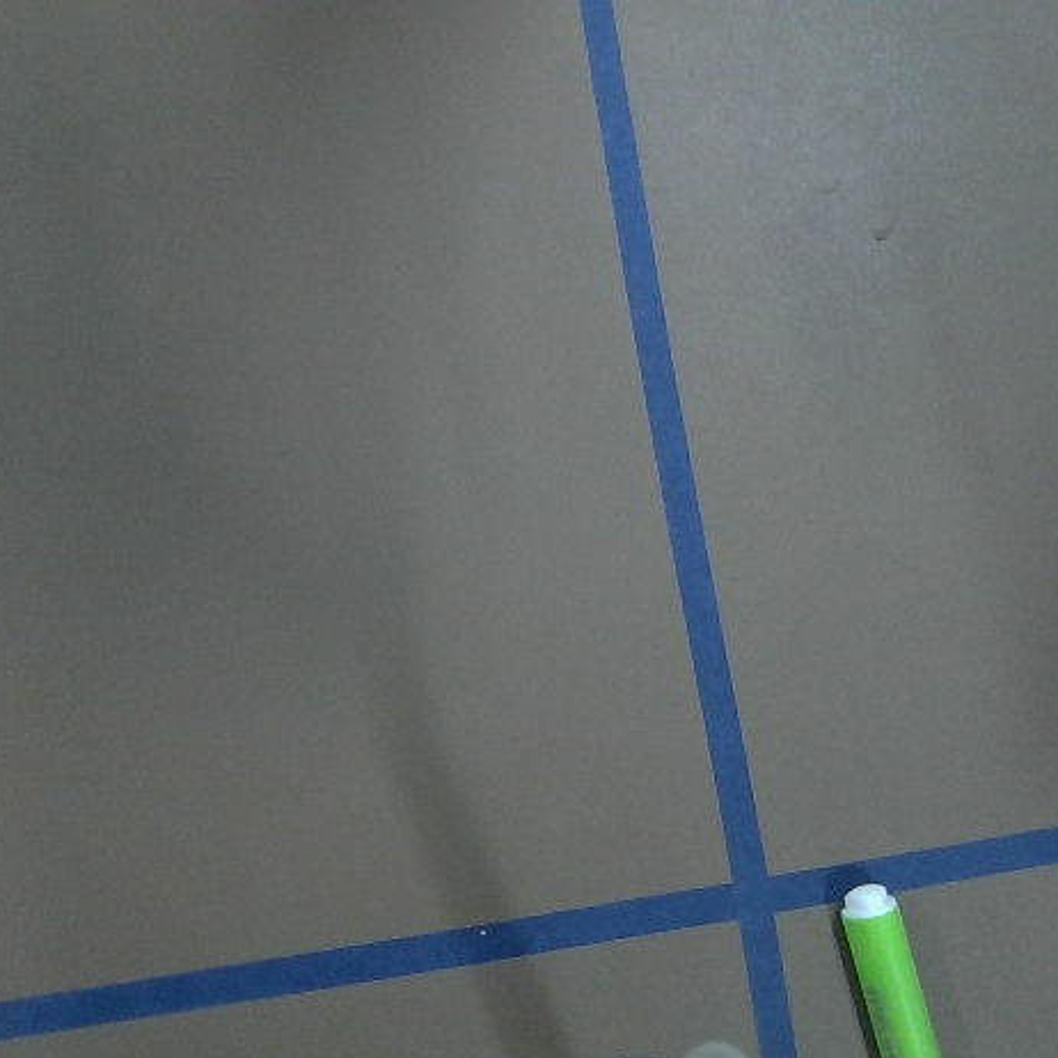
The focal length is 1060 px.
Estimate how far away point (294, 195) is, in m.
0.318
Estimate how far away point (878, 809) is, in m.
0.302
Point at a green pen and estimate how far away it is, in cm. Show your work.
Pixel: (891, 990)
Edge pixels: (867, 1003), (922, 987)
Apparent size = √((922 - 867)² + (1003 - 987)²) = 57 px
Actual size ≈ 1.5 cm
Distance from the camera = focal length × actual size / apparent size = 1060 × 1.5 / 57 = 27.9 cm
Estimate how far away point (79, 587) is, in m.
0.300
